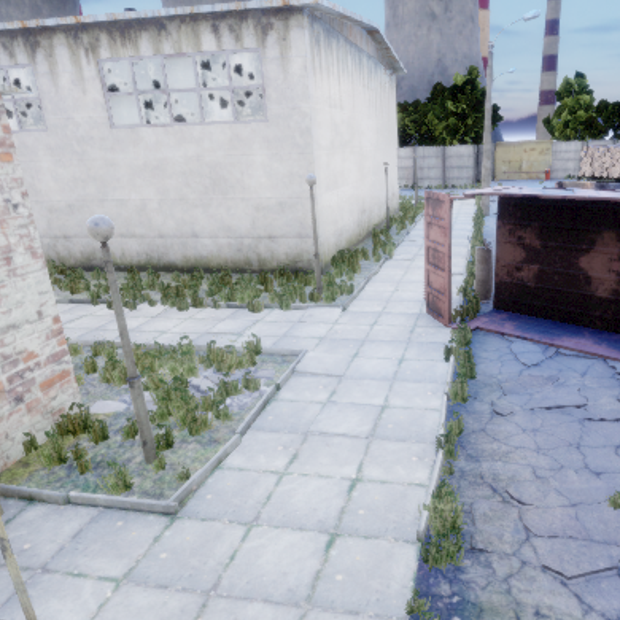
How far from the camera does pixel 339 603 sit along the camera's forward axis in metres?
4.87

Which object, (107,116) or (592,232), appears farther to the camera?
(107,116)

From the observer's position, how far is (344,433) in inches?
306

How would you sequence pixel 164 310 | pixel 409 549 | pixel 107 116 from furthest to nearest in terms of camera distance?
pixel 107 116 > pixel 164 310 > pixel 409 549

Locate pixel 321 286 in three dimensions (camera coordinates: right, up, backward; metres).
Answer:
(0.43, 0.64, -14.68)

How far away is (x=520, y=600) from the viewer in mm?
4566

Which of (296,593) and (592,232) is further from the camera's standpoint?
(592,232)

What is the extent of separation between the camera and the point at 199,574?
5.49 metres

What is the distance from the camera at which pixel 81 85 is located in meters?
18.3

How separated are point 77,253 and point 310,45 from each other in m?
11.4

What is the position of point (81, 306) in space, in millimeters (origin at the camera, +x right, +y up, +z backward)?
(-6453, 78, -16017)

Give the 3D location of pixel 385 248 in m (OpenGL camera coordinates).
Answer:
(3.06, 2.38, -19.82)

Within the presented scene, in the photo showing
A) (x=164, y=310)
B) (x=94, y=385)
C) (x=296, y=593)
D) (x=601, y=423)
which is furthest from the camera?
(x=164, y=310)

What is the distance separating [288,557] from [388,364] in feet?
16.8

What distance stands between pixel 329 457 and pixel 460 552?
2.46 meters

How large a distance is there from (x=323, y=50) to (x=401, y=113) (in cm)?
3472

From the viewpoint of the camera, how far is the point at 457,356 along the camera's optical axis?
9.67 meters

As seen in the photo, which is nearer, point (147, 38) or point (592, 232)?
point (592, 232)

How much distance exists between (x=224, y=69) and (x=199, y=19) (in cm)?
1443

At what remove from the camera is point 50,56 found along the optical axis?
1835 centimetres

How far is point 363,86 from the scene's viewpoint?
2244cm

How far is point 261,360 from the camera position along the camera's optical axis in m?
10.9

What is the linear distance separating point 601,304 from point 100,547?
10.0 m
